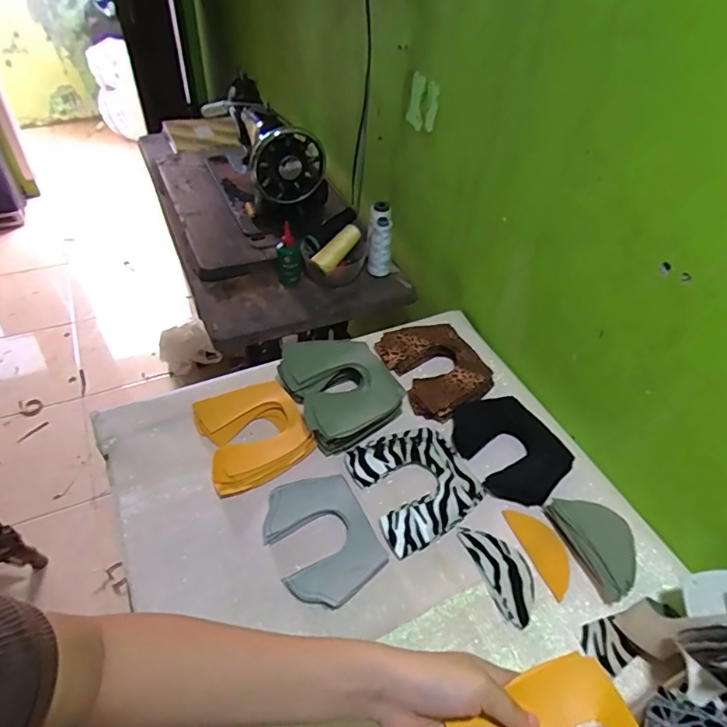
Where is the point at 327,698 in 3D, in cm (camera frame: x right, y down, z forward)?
(-2.4, 22.5, 33.9)

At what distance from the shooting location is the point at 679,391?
1.833 feet

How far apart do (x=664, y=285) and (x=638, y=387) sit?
130 millimetres

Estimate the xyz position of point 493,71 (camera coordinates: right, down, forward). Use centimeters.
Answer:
(17.7, -39.8, 68.9)

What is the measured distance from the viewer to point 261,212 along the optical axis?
39.66 inches

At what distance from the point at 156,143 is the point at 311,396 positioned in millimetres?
960

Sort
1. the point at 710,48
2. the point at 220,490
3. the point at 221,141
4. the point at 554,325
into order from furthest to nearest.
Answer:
the point at 221,141, the point at 554,325, the point at 220,490, the point at 710,48

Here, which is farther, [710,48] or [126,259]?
[126,259]

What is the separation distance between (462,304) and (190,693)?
72.1 centimetres

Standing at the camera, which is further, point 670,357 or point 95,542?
point 95,542

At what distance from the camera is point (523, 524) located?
63.4 centimetres

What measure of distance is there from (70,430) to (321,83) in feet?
3.948

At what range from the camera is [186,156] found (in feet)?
4.087

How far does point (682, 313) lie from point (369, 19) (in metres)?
0.696

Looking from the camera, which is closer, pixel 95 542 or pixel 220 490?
pixel 220 490

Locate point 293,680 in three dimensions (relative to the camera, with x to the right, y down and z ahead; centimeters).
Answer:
(-4.7, 21.1, 33.6)

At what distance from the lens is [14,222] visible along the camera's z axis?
7.325 feet

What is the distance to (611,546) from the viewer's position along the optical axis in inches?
23.03

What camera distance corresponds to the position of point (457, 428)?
2.377 feet

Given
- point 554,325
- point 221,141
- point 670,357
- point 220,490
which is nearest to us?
point 670,357

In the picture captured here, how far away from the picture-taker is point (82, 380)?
1.656m

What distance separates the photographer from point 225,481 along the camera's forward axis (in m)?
0.643

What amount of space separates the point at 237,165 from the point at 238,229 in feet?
0.861
